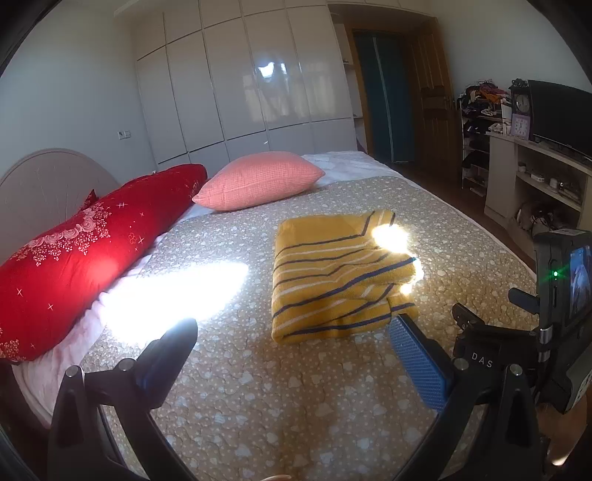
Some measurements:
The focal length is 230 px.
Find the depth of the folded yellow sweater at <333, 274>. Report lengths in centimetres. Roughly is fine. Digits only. 28
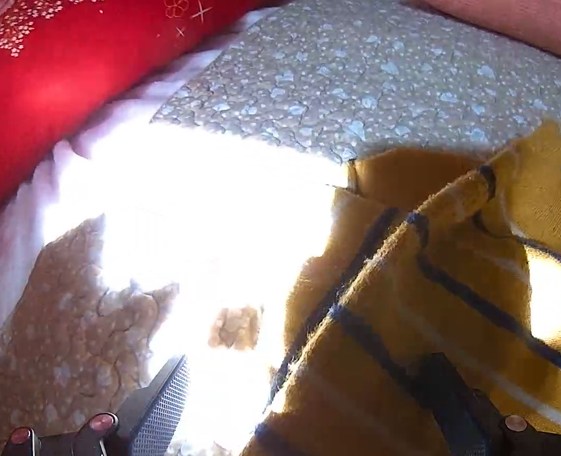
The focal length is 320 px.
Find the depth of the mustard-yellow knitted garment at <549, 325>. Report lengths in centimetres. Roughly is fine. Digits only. 9
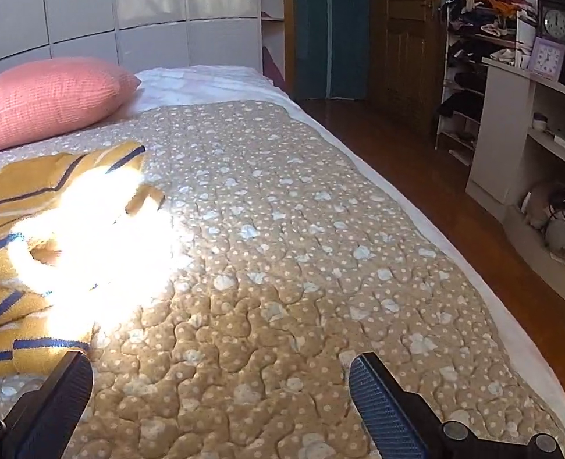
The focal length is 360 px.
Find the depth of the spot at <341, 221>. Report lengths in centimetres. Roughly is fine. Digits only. 32
